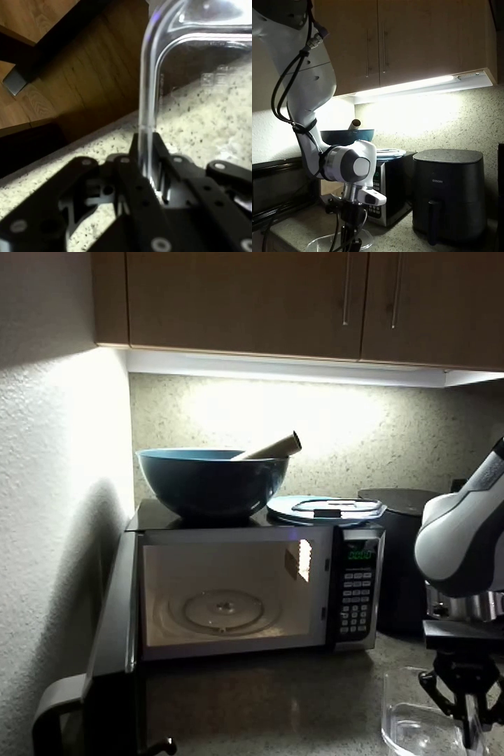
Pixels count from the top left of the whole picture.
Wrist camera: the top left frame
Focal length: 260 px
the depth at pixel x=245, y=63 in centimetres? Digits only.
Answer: 18.7
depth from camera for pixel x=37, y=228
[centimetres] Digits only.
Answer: 8.1
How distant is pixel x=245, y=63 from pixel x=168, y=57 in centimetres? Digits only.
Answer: 5.5
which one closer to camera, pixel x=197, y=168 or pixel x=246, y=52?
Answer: pixel x=197, y=168
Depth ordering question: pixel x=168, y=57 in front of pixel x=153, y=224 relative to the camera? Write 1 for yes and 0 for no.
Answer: 0
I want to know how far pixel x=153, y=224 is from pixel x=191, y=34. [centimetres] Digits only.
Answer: 13.7
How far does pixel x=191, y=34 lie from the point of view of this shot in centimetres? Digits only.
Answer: 17.5
